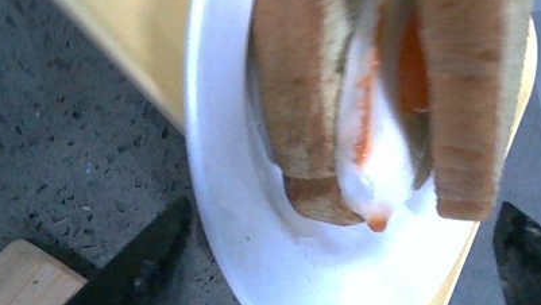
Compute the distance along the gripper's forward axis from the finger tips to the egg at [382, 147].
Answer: roughly 5.3 centimeters
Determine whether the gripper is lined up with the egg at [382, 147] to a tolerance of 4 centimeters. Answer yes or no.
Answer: yes
